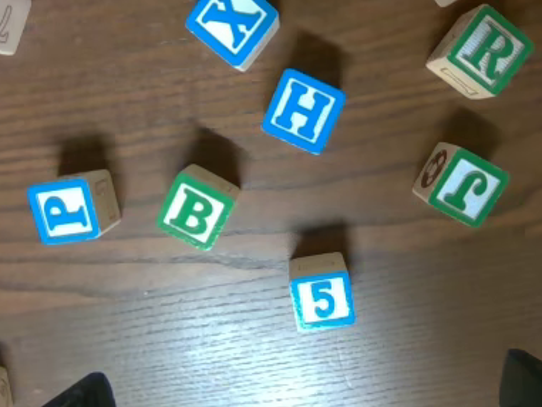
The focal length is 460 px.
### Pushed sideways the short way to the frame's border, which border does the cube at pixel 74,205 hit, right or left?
Left

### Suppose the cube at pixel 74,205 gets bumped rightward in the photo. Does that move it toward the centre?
Yes

